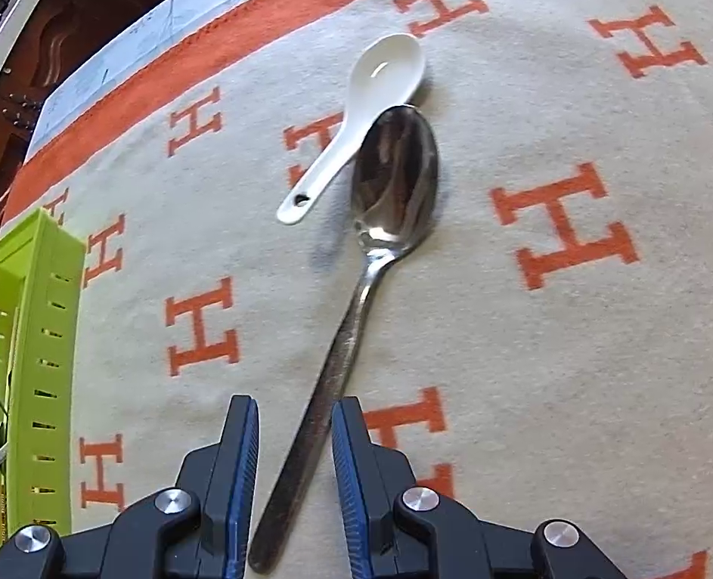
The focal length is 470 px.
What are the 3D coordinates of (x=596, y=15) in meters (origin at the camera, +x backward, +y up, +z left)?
(-0.184, 0.138, -0.128)

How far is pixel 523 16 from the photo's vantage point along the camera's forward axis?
0.661ft

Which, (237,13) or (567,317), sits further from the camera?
(237,13)

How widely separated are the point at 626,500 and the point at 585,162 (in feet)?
0.419

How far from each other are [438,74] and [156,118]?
217 mm

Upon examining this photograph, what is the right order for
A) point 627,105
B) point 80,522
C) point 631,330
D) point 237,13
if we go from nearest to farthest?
point 631,330, point 627,105, point 80,522, point 237,13

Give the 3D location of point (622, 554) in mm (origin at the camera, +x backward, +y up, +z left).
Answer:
(-120, -87, -94)

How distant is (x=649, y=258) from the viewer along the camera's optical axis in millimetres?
148

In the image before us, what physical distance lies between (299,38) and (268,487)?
0.862ft

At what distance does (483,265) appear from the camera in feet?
0.577

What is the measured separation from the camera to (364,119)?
0.214 meters

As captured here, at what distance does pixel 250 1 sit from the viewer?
1.023 ft

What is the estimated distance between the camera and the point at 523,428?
15.0cm

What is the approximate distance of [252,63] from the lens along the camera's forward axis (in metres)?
0.281

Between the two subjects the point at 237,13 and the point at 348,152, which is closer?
the point at 348,152

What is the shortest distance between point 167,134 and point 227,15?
12.0cm

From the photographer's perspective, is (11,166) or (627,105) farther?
(11,166)

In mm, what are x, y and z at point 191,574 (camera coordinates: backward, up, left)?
(-62, -47, 26)

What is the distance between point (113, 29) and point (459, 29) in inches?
36.19

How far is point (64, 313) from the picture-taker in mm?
269

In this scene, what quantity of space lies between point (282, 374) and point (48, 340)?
175 mm

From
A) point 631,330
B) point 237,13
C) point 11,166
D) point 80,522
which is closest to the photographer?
point 631,330

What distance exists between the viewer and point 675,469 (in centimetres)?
12.2
